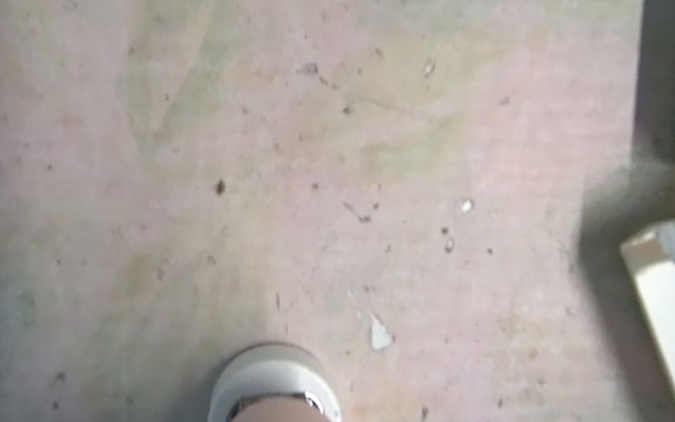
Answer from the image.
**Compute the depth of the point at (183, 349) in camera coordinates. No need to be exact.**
12 centimetres from the camera.

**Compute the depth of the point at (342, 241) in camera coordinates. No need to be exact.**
12 centimetres from the camera.

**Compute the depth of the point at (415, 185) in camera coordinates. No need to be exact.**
12 centimetres from the camera.

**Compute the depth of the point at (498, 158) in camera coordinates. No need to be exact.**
12 centimetres from the camera.

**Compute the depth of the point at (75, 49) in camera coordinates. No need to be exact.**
11 centimetres from the camera.

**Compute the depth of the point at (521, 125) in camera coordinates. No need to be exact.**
12 centimetres from the camera.

